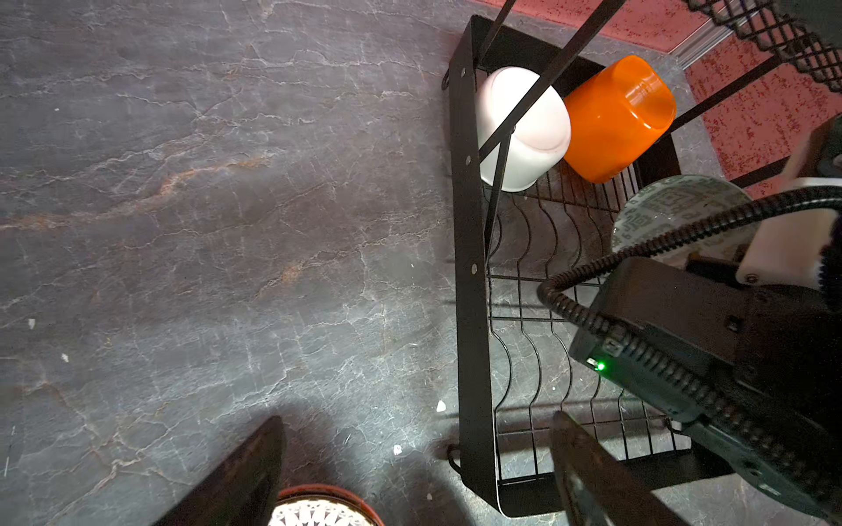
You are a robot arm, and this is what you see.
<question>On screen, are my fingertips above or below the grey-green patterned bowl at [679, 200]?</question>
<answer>The fingertips appear below the grey-green patterned bowl at [679, 200] in the picture.</answer>
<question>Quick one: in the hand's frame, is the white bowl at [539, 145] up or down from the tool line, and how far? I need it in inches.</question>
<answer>It's 2.2 in up in the gripper's frame.</answer>
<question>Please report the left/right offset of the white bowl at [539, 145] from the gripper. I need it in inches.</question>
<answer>Probably 4.6 in right.</answer>
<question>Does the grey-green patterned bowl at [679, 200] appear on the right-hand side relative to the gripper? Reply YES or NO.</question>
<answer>YES</answer>
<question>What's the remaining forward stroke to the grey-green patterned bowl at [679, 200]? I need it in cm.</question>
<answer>Looks like 24.1 cm.</answer>
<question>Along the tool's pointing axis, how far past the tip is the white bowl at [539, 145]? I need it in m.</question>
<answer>I'd say 0.226 m.</answer>
